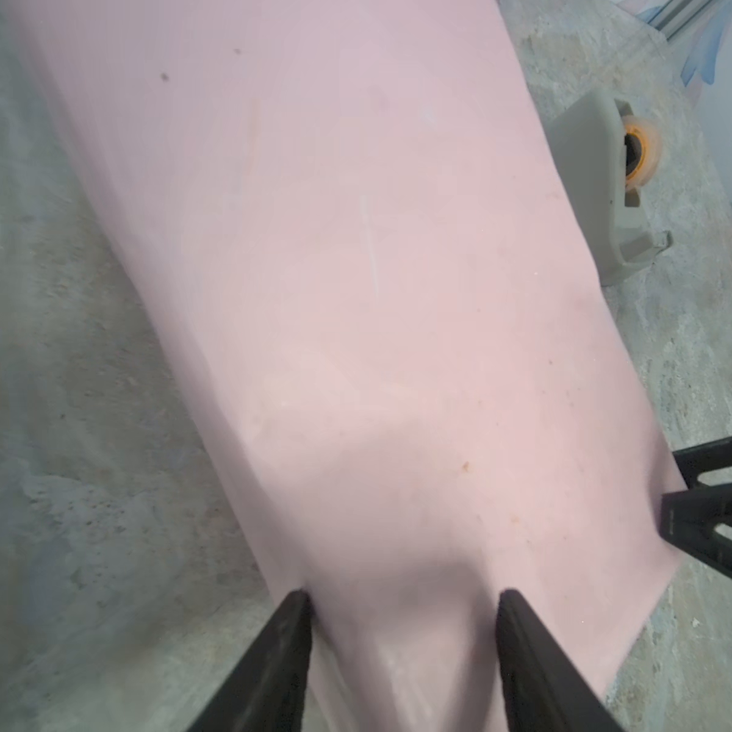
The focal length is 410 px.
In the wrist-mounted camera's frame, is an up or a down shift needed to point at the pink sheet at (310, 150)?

up

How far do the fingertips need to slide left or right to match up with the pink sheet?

0.022 m to the left

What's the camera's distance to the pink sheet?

0.098 m

